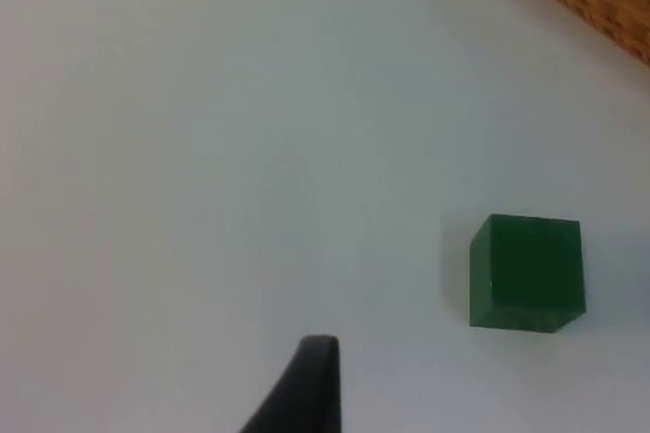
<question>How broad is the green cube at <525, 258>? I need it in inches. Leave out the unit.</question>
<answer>2.3</answer>
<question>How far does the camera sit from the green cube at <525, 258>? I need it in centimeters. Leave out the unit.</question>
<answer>36.8</answer>
